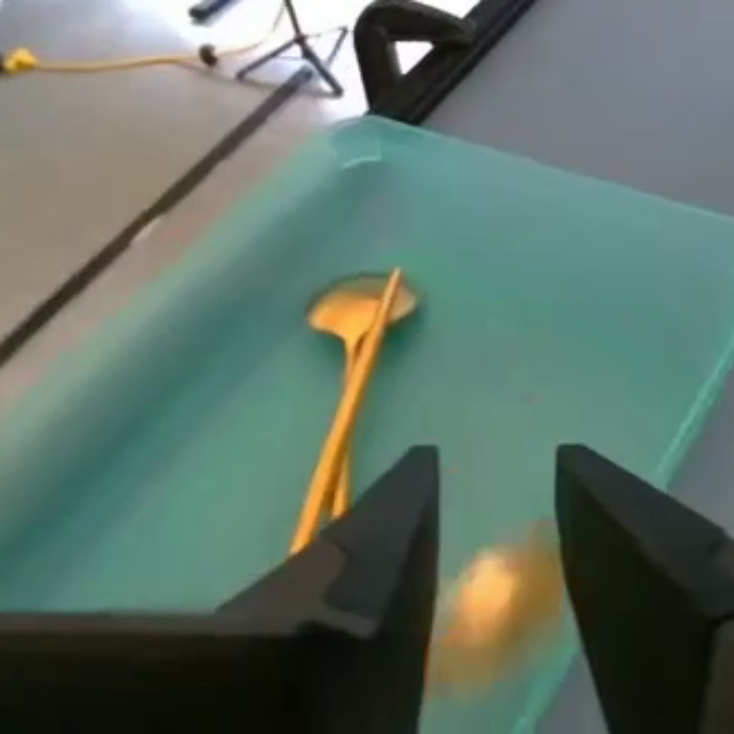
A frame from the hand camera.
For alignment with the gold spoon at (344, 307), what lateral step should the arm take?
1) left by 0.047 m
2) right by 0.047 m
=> 1) left by 0.047 m
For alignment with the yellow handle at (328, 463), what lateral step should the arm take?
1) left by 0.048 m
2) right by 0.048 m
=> 1) left by 0.048 m
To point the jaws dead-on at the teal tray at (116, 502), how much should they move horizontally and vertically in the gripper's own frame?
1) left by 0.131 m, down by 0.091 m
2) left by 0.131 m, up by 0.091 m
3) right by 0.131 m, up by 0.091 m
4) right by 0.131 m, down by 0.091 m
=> 1) left by 0.131 m, down by 0.091 m
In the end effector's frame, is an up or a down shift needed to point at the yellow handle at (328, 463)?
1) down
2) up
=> 1) down
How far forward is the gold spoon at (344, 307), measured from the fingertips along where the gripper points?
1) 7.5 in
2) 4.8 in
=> 1) 7.5 in
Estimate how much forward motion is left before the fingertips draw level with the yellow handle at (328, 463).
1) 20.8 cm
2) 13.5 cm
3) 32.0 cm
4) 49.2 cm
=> 2) 13.5 cm
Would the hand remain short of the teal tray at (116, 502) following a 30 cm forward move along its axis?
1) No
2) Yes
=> 1) No
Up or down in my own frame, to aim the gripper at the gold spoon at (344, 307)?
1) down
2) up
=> 1) down
